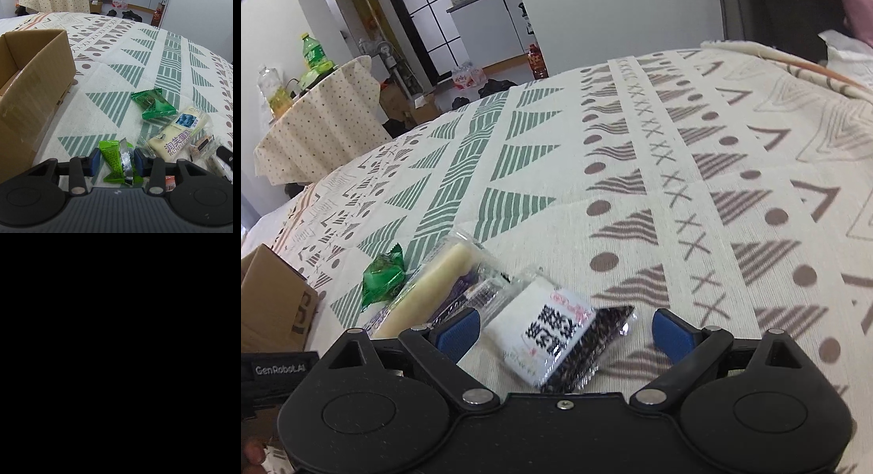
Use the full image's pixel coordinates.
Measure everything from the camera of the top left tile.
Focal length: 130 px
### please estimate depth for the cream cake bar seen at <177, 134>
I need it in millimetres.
About 151 millimetres

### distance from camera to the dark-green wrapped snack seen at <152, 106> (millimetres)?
About 177 millimetres

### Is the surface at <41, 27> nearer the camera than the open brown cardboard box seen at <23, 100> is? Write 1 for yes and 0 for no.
0

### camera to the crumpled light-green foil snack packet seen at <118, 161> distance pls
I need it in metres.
About 0.133 metres

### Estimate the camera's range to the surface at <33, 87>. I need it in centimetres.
About 11.0 centimetres

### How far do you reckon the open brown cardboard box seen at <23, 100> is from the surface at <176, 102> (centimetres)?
About 22.7 centimetres

